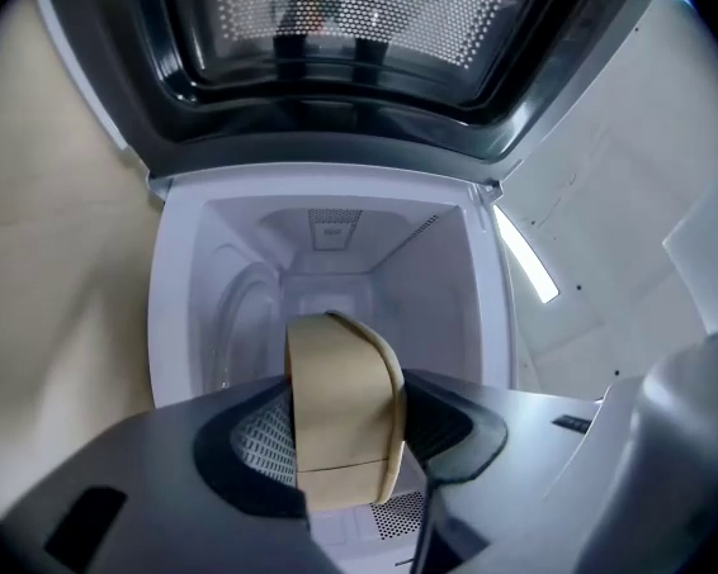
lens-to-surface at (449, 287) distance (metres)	0.151
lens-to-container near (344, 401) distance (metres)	0.087
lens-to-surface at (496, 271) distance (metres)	0.125
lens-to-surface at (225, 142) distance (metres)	0.070
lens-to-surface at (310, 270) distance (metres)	0.338
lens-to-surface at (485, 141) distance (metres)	0.082
